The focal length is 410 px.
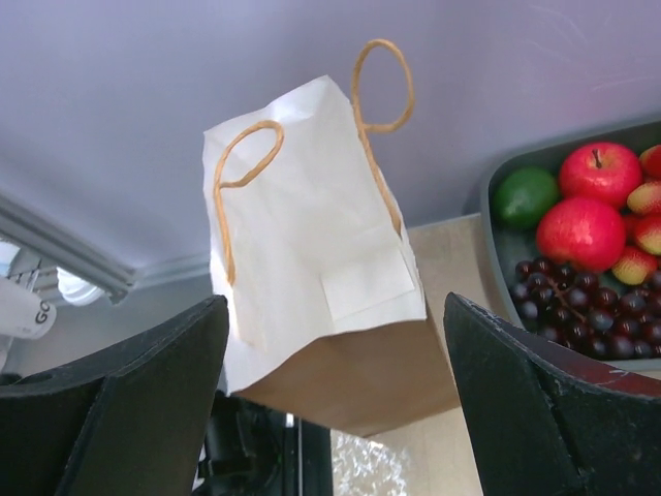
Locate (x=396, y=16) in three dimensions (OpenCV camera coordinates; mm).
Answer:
(47, -196, 331)

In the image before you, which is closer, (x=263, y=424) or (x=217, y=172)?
(x=217, y=172)

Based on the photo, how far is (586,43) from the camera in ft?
1.186

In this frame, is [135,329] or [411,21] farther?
[135,329]

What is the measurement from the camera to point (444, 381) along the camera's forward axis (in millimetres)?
319

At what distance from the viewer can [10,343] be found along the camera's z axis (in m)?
0.644

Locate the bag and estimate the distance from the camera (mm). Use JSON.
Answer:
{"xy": [310, 248], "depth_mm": 441}

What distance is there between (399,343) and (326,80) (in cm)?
20.5

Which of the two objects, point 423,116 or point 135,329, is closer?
point 423,116

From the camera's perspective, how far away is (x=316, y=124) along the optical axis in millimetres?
320

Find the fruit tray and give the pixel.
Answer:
(498, 248)

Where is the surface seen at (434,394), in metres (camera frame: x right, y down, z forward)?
(0.081, 0.118, 0.342)

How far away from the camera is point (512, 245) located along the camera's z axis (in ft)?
1.530

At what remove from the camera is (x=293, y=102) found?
315 mm

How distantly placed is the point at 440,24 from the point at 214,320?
12.79 inches

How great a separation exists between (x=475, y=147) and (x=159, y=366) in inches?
17.58

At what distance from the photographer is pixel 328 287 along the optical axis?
0.495 m

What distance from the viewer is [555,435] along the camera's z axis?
0.235 ft

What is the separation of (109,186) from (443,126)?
0.397 metres
